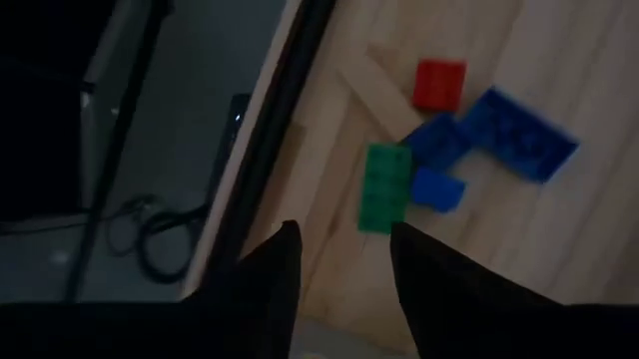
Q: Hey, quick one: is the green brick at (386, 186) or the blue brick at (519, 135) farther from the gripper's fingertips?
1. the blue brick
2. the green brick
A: 1
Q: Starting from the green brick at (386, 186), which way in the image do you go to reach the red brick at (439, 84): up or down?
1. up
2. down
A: 1
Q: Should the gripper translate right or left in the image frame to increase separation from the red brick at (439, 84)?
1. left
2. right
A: 1
